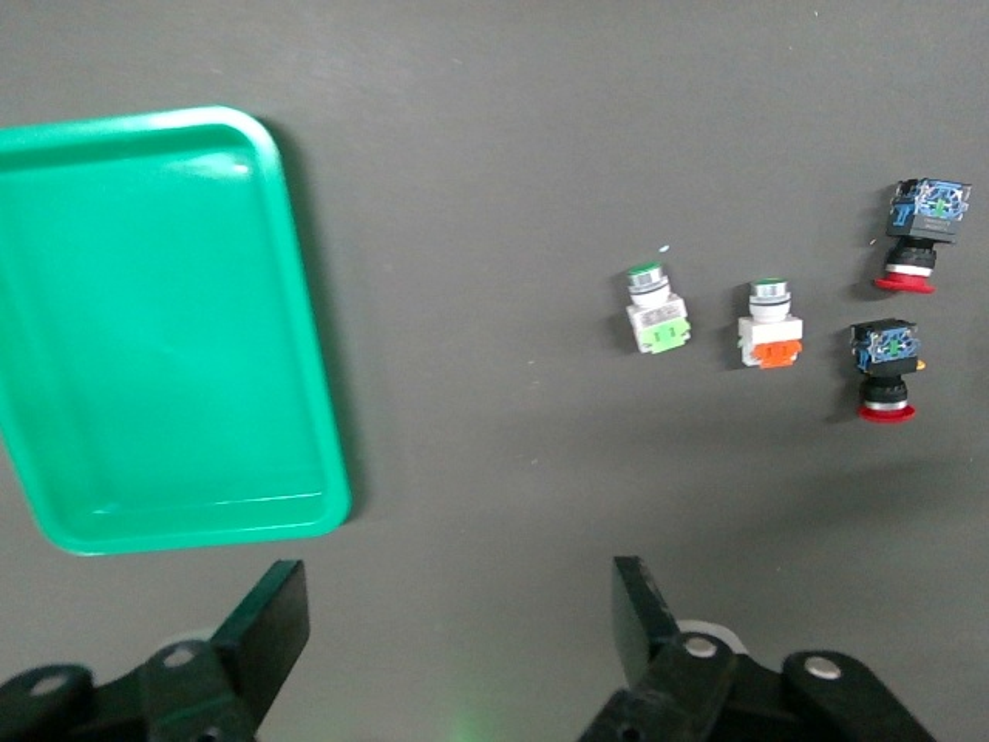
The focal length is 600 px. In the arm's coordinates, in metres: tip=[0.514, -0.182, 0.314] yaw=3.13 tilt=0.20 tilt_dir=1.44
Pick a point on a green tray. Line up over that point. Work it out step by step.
Green tray: at (155, 326)
Going straight down, the gripper lands at: (494, 342)
Gap right in the image ≈ -0.267 m
Gap up in the image ≈ 0.019 m
Image right, in the arm's axes = (cos(yaw), sin(yaw)) = (cos(3.13), sin(3.13)) = (-1.000, 0.012)
Image up, in the arm's axes = (-sin(yaw), cos(yaw)) = (-0.012, -1.000)
Move = gap right * image right + gap up * image up = -0.267 * (-1.000, 0.012) + 0.019 * (-0.012, -1.000) = (0.267, -0.022) m
Target = tip + move = (0.514, -0.182) + (0.267, -0.022) = (0.781, -0.204) m
Length of the move = sqrt(0.267^2 + (-0.022)^2) = 0.268 m
Lined up before the move (within 0.02 m)? 0.268 >= 0.02, so no
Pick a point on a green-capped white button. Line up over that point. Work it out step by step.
Green-capped white button: at (655, 309)
Going straight down, the gripper lands at: (494, 342)
Gap right in the image ≈ 0.119 m
Gap up in the image ≈ 0.029 m
Image right, in the arm's axes = (cos(yaw), sin(yaw)) = (cos(3.13), sin(3.13)) = (-1.000, 0.012)
Image up, in the arm's axes = (-sin(yaw), cos(yaw)) = (-0.012, -1.000)
Move = gap right * image right + gap up * image up = 0.119 * (-1.000, 0.012) + 0.029 * (-0.012, -1.000) = (-0.119, -0.028) m
Target = tip + move = (0.514, -0.182) + (-0.119, -0.028) = (0.395, -0.210) m
Length of the move = sqrt((-0.119)^2 + (-0.028)^2) = 0.122 m
Lined up before the move (within 0.02 m)? 0.122 >= 0.02, so no
